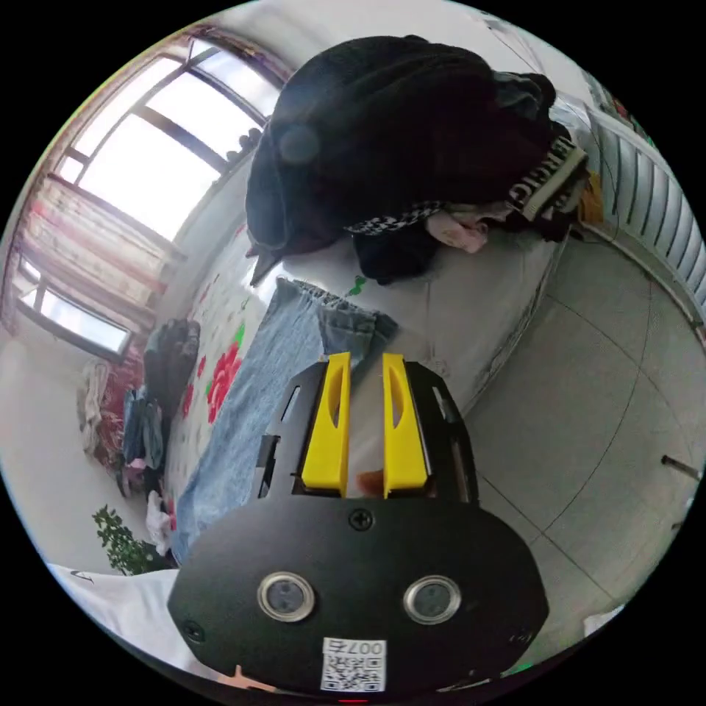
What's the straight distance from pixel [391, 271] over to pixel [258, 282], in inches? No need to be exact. About 18in.
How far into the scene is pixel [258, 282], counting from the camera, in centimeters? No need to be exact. About 55cm.
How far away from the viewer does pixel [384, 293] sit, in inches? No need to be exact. About 11in.
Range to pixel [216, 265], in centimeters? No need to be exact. About 119cm.
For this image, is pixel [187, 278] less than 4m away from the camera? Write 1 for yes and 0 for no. 1
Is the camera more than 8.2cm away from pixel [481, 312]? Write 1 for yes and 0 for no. 1
